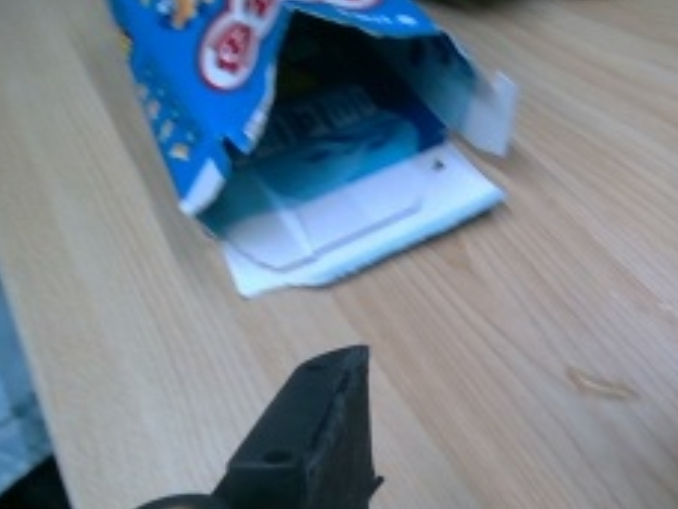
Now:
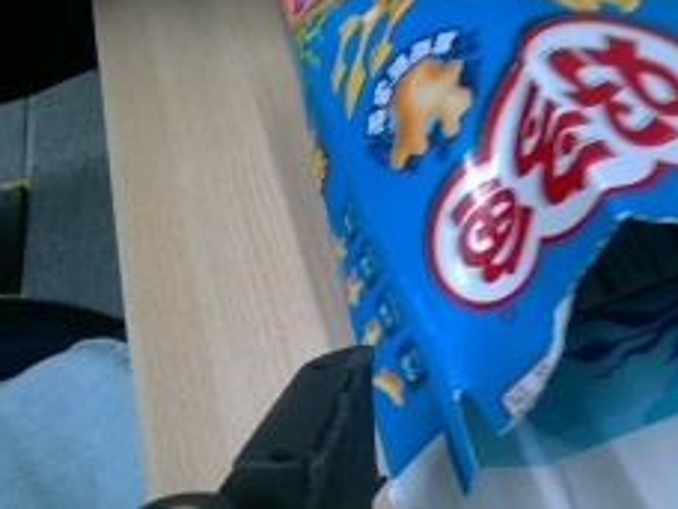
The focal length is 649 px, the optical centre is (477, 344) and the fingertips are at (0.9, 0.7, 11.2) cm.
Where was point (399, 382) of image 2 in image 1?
[185, 147]
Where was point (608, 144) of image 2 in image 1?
out of view
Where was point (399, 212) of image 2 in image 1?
[180, 52]
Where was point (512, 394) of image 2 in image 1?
[248, 125]
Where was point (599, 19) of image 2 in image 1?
out of view
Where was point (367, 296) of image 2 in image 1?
[162, 111]
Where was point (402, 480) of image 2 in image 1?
[188, 197]
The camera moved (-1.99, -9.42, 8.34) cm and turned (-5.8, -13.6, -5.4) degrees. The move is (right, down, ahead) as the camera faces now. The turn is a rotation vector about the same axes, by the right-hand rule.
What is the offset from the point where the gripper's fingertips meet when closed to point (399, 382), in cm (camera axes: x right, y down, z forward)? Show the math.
Match in image 1: (185, 147)
Lens distortion: small
Corrected for the turn = (185, 147) rotated by (5.8, 13.6, 5.4) degrees = (370, 71)
Parallax in y = 71 − 382 = -311 px
Pixels from centre = 71 − 344 = -273 px
Depth = (focal length × move down − pixels from centre × move ahead) ÷ parallax = (649 × (-9.42) − (-273) × 8.34) ÷ (-311) = (-6113.58 − (-2276.82)) ÷ (-311) = -3836.76 ÷ (-311) = 12.3 cm
Right of the camera = (x − centre x) × depth ÷ focal length = (399 − 477) × 12.3 ÷ 649 = -1.5 cm
Down from the camera = (y − centre y) × depth ÷ focal length = (382 − 344) × 12.3 ÷ 649 = 0.7 cm
Offset = (right, down, depth) − fingertips = (-1.5, 0.7, 12.3) − (0.9, 0.7, 11.2) = (-2.4, 0.0, 1.1) cm
Between the fingers? maybe
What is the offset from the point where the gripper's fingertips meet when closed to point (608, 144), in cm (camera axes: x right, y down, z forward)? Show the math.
Match in image 1: out of view, so can't triangulate
Depth ≈ 10.0 cm
Right of the camera = (x − centre x) × depth ÷ focal length = (608 − 477) × 10.0 ÷ 649 = 2.0 cm
Down from the camera = (y − centre y) × depth ÷ focal length = (144 − 344) × 10.0 ÷ 649 = -3.1 cm
Offset = (right, down, depth) − fingertips = (2.0, -3.1, 10.0) − (0.9, 0.7, 11.2) = (1.1, -3.8, -1.2) cm
Between the fingers? no
